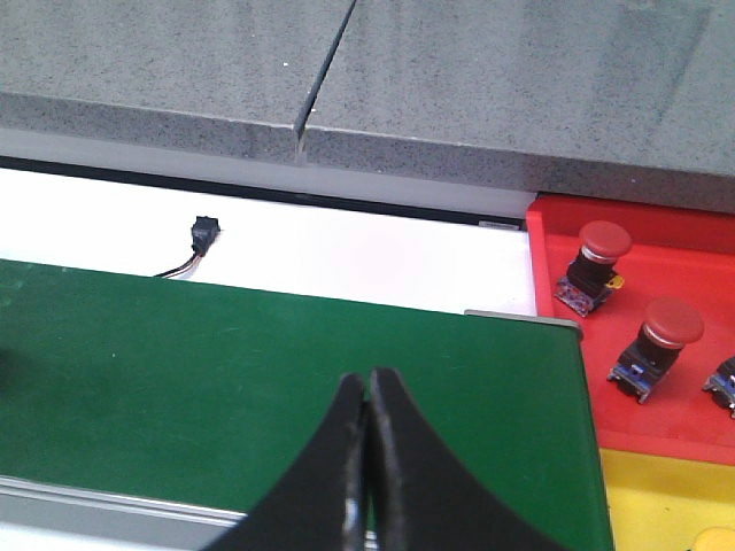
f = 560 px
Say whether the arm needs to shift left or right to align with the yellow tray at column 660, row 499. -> Right.
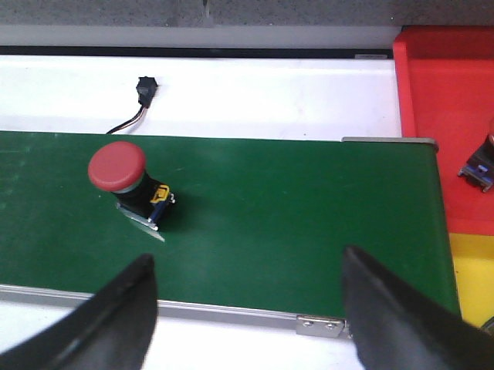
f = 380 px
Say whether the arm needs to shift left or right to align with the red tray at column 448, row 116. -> Right.
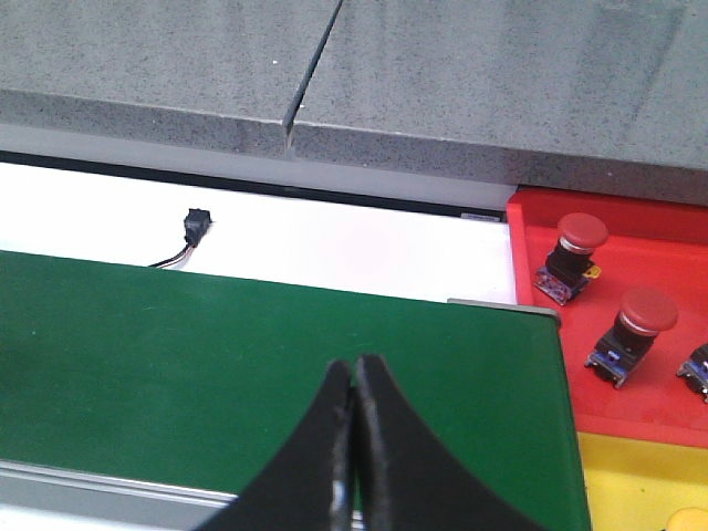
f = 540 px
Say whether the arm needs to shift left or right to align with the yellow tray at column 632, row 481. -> Right.
